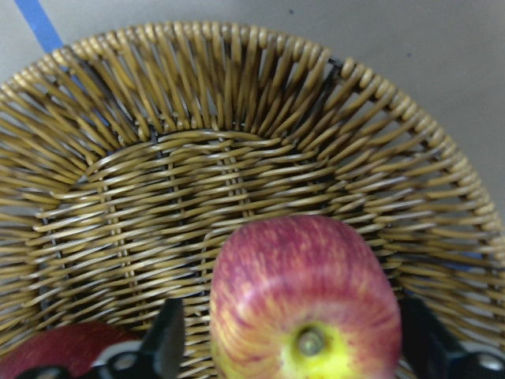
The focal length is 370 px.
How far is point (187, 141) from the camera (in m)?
0.158
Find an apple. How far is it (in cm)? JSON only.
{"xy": [304, 304], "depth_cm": 10.5}
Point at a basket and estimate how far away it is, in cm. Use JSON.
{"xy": [153, 137], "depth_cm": 15.8}
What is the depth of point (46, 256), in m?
0.164
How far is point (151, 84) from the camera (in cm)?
14.1
